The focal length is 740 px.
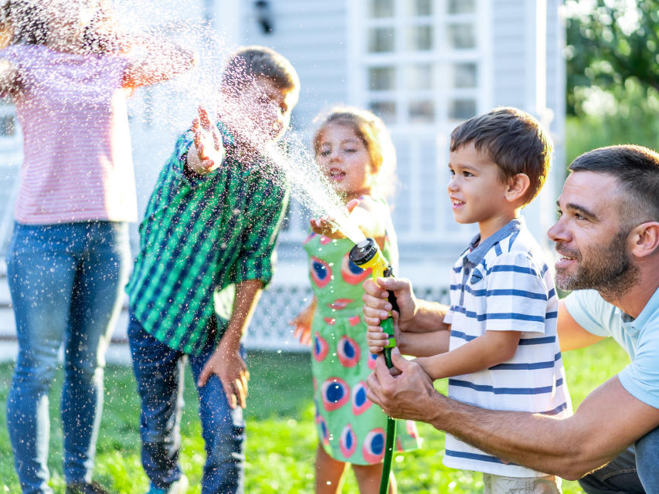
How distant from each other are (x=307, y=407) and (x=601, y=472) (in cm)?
229

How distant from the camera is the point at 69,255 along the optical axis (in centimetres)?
248

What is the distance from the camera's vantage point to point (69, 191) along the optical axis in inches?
95.7

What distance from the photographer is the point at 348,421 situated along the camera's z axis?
2492 mm

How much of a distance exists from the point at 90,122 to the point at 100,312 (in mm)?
655

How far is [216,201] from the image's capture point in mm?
2319

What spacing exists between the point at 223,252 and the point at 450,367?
33.1 inches

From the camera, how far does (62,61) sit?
238 centimetres

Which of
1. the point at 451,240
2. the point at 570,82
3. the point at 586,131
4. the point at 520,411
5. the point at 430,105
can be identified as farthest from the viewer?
the point at 586,131

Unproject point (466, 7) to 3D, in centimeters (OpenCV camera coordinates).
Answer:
(153, -268, 828)

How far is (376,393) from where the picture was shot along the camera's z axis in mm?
2019

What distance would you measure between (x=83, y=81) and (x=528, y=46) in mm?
5423

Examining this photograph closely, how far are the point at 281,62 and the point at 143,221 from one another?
2.25 ft

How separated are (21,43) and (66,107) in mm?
252

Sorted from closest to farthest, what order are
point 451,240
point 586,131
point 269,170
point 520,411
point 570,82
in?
point 520,411 → point 269,170 → point 451,240 → point 570,82 → point 586,131

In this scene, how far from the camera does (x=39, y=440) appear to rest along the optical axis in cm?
248

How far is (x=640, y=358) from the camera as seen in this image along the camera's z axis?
186 centimetres

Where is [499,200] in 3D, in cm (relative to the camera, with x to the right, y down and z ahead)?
(47, -13, 203)

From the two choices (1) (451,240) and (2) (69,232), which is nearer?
(2) (69,232)

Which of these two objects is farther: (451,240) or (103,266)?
(451,240)

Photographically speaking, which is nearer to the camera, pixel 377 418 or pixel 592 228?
pixel 592 228

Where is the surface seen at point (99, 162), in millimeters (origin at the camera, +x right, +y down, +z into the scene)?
(-769, -282, 2478)

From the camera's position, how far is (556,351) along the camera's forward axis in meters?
2.02
